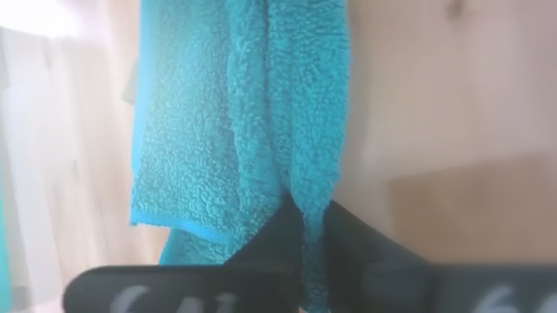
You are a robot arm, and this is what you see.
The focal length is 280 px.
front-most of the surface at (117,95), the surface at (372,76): the surface at (372,76)
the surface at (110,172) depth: 147 millimeters
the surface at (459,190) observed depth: 85 millimeters
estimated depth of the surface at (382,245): 66 millimeters
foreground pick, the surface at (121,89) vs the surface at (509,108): the surface at (509,108)
